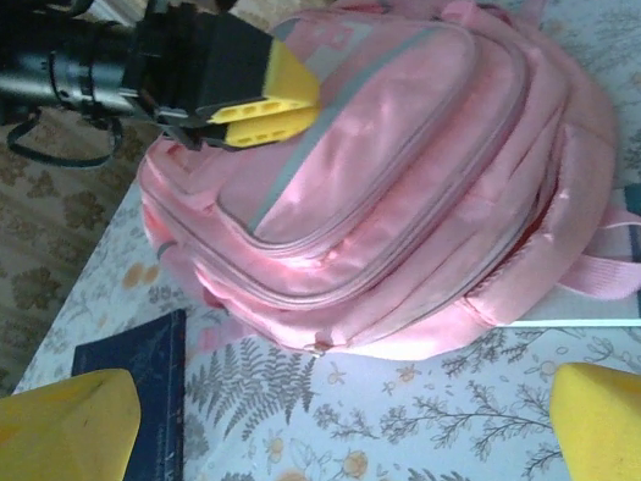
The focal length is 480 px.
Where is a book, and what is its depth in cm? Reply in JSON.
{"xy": [148, 349], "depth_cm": 49.8}
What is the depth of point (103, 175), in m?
0.816
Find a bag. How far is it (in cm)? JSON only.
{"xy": [401, 230], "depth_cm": 29.7}
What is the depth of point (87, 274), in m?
0.696
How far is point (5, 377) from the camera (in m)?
0.693
